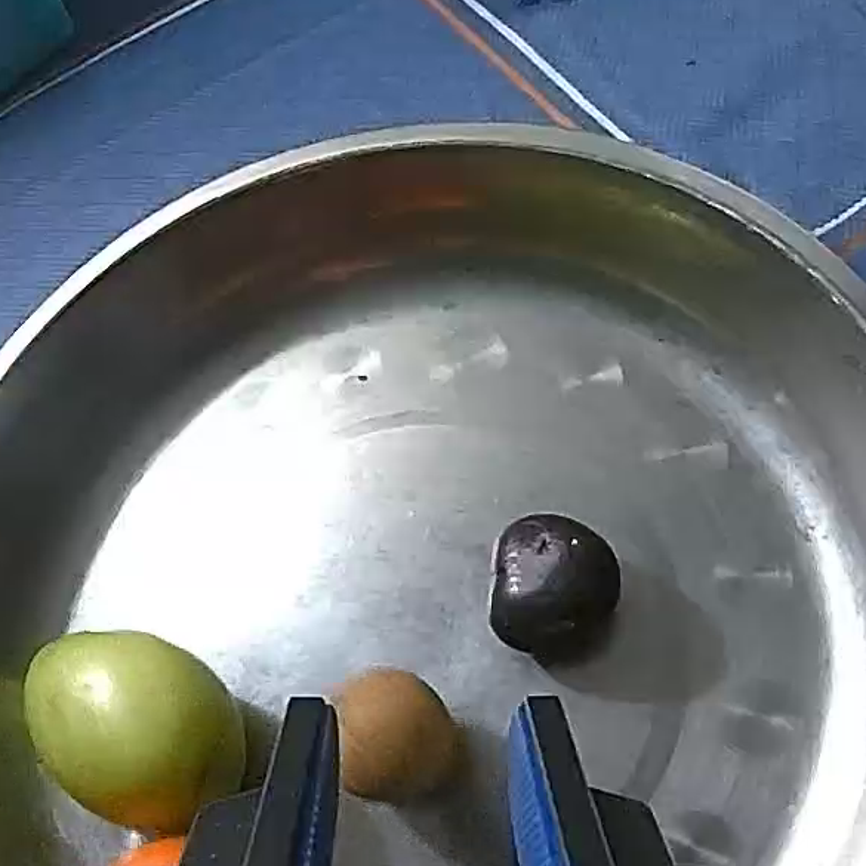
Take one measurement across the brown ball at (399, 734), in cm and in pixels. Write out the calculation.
Actual span ~ 2.6 cm
Edge pixels: (393, 668), (405, 799)
Span in pixels = sqrt((405 - 393)**2 + (799 - 668)**2) = 132 px
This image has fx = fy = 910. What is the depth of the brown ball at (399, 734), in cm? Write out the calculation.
Distance from the camera = focal length * actual span / span in pixels = 910 * 2.6 / 132 = 17.9 cm
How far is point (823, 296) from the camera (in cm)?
16.6
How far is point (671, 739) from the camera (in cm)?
17.1
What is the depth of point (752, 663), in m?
0.172
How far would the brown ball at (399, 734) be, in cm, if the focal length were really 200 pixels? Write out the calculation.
Distance from the camera = focal length * actual span / span in pixels = 200 * 2.6 / 132 = 3.9 cm
